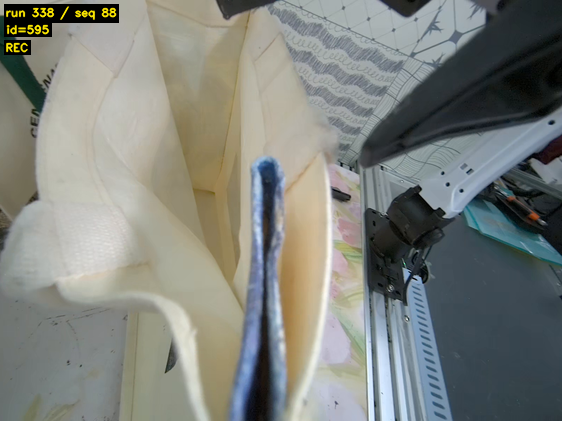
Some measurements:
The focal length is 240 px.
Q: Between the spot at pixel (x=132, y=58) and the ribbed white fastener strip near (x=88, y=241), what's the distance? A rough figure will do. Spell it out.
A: One hundred sixty millimetres
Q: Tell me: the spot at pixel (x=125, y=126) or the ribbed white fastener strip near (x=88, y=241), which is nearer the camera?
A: The ribbed white fastener strip near (x=88, y=241)
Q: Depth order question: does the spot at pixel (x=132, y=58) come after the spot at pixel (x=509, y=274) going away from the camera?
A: No
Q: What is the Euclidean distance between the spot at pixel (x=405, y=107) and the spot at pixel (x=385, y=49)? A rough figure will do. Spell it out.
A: Six hundred seven millimetres
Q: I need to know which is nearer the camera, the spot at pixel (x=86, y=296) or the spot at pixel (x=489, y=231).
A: The spot at pixel (x=86, y=296)
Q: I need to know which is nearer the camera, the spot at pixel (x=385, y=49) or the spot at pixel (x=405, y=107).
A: The spot at pixel (x=405, y=107)
